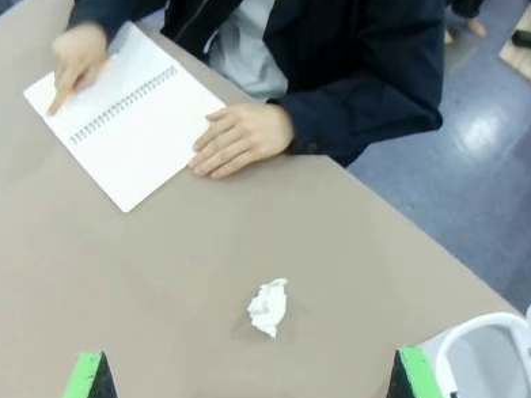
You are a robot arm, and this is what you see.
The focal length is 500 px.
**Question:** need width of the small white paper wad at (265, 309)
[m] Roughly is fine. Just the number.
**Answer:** 0.04

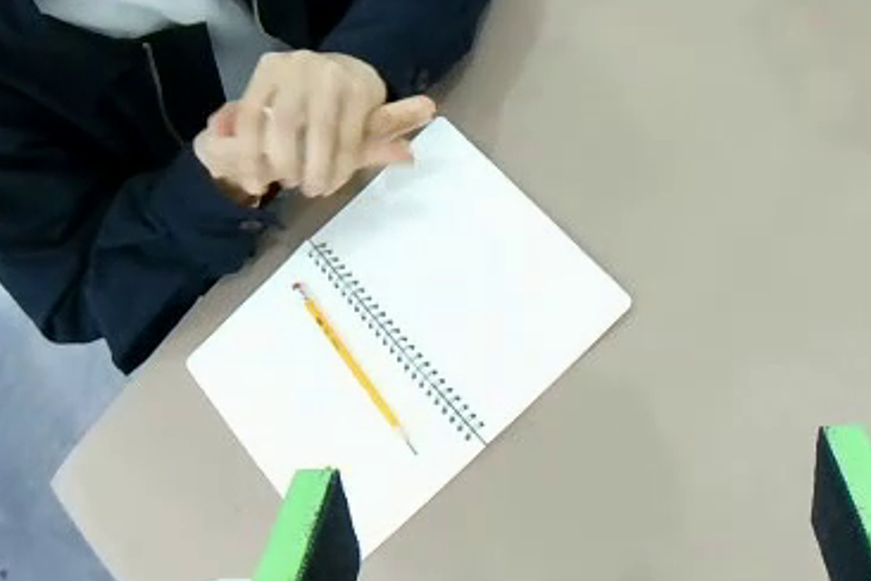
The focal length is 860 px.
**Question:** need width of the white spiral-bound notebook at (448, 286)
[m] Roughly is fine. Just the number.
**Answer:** 0.28

